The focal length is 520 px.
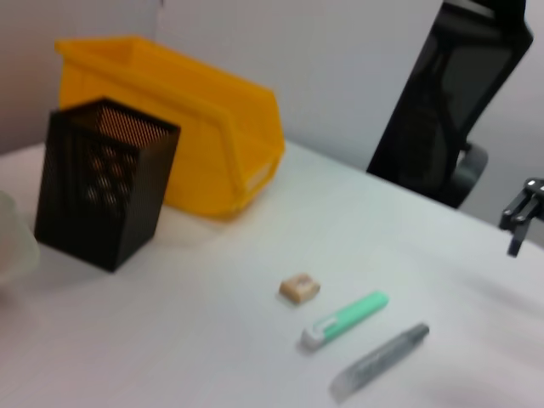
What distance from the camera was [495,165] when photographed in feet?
6.342

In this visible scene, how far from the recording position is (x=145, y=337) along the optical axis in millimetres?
350

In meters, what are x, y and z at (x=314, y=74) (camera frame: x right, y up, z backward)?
(0.074, 0.204, -0.806)

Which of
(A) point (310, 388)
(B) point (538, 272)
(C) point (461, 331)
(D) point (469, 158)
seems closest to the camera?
(A) point (310, 388)

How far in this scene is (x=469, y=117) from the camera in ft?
5.174

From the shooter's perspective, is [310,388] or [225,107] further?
[225,107]

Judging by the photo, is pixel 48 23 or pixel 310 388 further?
pixel 48 23

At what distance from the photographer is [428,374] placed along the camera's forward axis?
1.344 ft

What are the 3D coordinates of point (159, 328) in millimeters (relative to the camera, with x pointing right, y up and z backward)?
(-74, -86, -362)

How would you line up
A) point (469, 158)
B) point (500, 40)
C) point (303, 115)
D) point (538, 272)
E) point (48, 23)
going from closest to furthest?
point (48, 23) < point (538, 272) < point (303, 115) < point (469, 158) < point (500, 40)

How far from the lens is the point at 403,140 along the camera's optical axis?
1.669 m

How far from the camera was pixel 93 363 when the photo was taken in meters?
0.318

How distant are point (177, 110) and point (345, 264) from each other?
0.734 ft

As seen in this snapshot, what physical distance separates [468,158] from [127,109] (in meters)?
1.114

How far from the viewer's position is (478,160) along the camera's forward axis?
1344 mm

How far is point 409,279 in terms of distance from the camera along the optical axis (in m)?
0.538

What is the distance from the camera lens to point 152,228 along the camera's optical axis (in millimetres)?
445

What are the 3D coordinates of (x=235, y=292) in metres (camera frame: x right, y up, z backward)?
(-0.026, -0.072, -0.425)

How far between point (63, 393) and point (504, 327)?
0.408 meters

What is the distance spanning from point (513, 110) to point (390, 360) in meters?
1.733

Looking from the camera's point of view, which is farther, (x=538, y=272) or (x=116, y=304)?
(x=538, y=272)

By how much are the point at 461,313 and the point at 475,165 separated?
88.0 cm

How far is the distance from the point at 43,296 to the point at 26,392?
8.3cm
